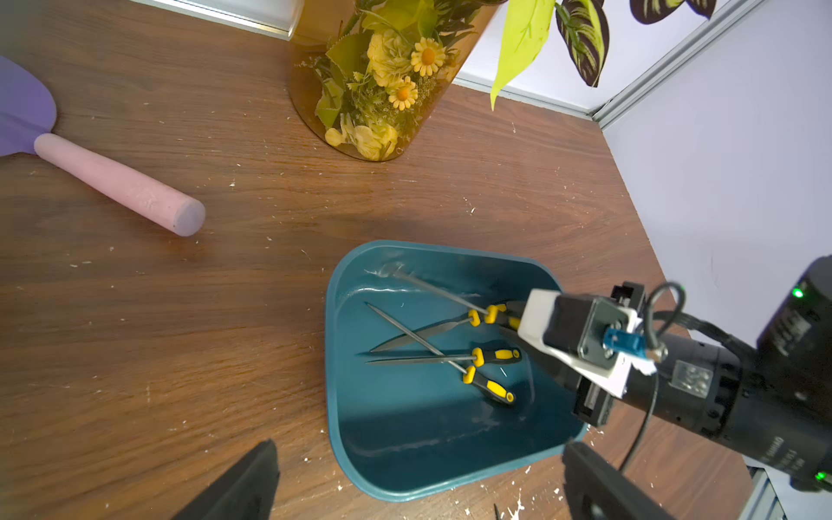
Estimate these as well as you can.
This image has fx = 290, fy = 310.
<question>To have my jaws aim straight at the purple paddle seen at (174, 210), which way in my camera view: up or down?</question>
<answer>Up</answer>
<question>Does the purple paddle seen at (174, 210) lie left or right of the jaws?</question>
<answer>Left</answer>
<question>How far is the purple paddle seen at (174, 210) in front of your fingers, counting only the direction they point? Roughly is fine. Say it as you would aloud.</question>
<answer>Thirteen centimetres</answer>
